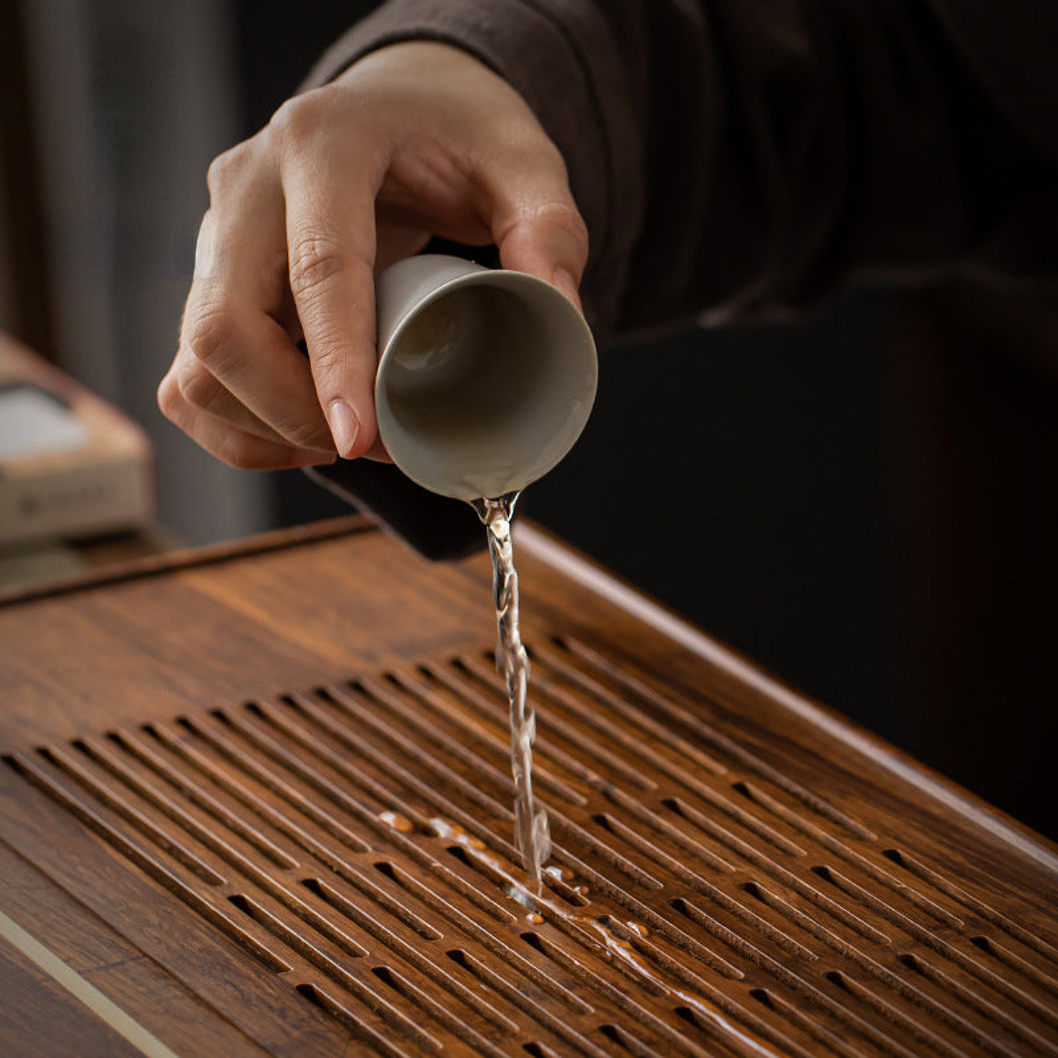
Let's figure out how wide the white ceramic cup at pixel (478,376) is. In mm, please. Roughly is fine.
60

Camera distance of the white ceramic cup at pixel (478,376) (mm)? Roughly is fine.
663

